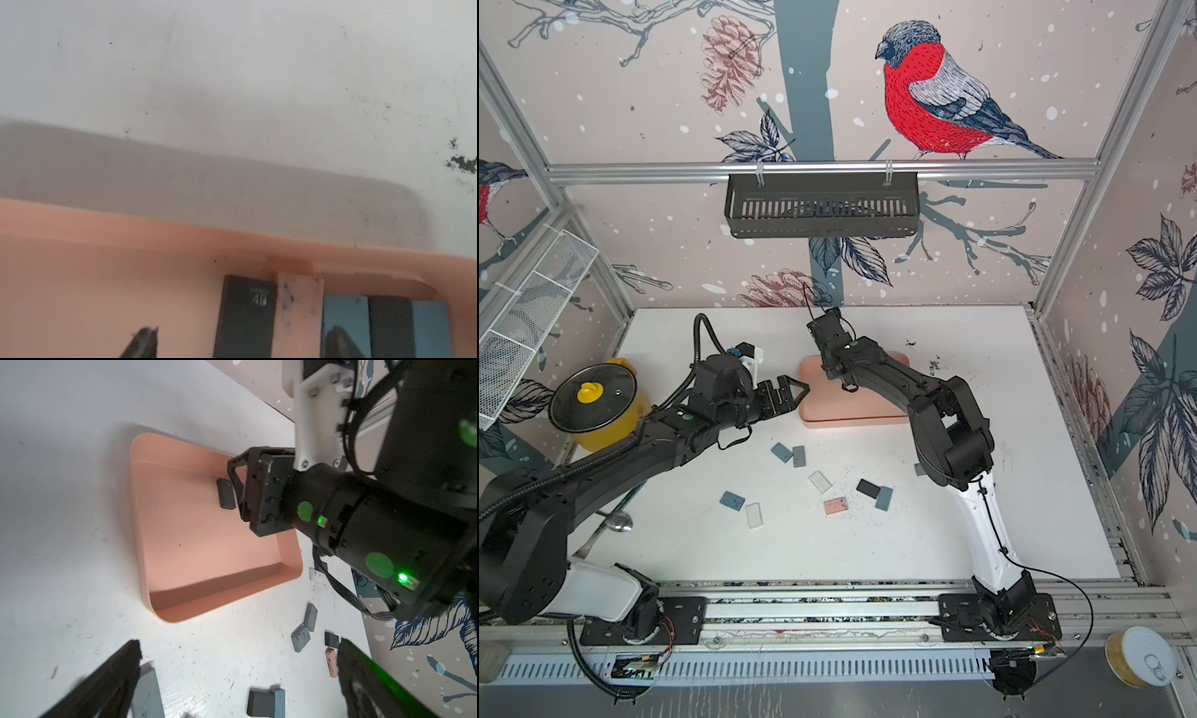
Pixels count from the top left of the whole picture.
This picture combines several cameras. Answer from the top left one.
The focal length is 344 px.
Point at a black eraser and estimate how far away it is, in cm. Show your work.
Location: (241, 335)
Opposite edges: (216, 332), (272, 339)
Size in the image = √((272 − 216)² + (339 − 332)²) = 56 px
Actual size ≈ 2.6 cm
Distance from the camera = focal length × actual size / size in the image = 344 × 2.6 / 56 = 16.0 cm
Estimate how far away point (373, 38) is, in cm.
23.5
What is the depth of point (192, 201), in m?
0.174
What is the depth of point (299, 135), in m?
0.201
